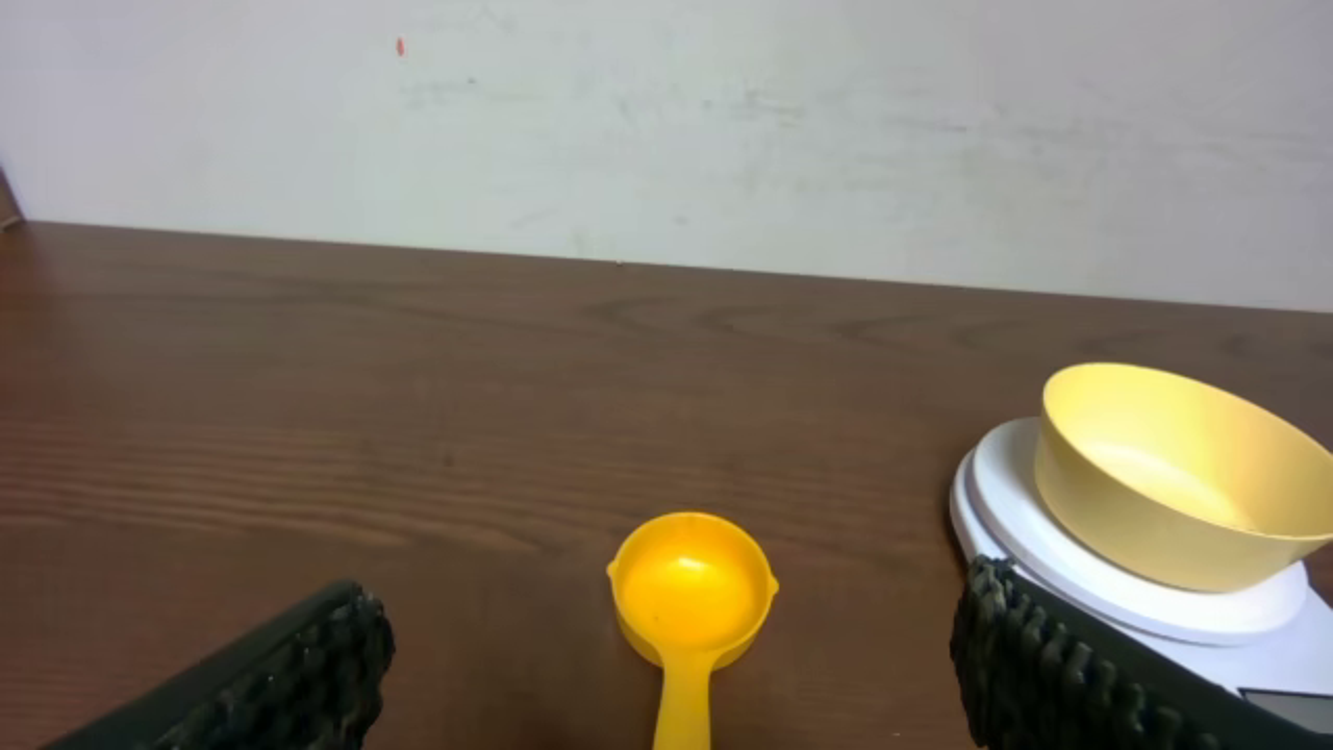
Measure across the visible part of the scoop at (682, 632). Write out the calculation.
Actual span ~ 5.5 cm
Edge pixels: (633, 646), (770, 609)
Apparent span = sqrt((770 - 633)**2 + (646 - 609)**2) = 142 px
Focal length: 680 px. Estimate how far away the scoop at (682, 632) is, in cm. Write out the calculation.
Distance = focal length * actual span / apparent span = 680 * 5.5 / 142 = 26.3 cm
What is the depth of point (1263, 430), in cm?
30.7
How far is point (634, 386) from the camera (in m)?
0.44
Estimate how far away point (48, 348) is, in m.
0.42
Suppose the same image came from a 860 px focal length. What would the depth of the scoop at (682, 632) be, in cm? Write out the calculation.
Distance = focal length * actual span / apparent span = 860 * 5.5 / 142 = 33.3 cm
